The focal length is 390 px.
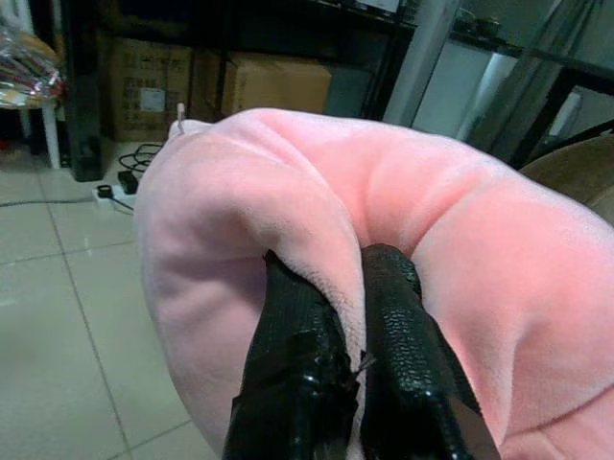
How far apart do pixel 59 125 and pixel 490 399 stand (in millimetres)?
1374

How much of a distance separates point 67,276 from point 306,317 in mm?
1014

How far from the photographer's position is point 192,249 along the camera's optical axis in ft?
0.324

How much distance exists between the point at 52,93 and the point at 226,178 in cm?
121.1

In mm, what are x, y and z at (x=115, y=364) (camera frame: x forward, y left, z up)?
(773, 382, -276)

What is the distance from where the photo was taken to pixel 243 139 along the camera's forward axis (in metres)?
0.108

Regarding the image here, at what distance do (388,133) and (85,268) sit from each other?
3.250ft

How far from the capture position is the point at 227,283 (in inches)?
4.15

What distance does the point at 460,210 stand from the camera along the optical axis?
0.092 meters

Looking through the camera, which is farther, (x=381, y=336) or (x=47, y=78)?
(x=47, y=78)

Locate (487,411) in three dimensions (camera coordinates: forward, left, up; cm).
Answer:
(7.4, -3.4, -3.5)

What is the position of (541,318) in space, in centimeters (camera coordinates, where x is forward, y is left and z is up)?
(7.3, -4.4, -1.7)

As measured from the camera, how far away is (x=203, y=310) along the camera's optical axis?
0.109 meters

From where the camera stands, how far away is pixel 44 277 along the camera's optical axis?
89.0 cm

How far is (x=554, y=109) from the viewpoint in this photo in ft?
2.709

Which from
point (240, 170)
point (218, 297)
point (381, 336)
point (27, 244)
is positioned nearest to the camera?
point (381, 336)

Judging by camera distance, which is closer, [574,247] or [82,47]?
[574,247]

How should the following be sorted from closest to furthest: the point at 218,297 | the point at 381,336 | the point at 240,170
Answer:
the point at 381,336 → the point at 240,170 → the point at 218,297

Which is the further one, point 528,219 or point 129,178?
point 129,178

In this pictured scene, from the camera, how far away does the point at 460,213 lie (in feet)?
0.301

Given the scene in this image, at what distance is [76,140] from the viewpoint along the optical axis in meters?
1.129

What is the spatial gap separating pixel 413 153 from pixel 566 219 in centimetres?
4.1

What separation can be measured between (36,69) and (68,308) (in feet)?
2.077
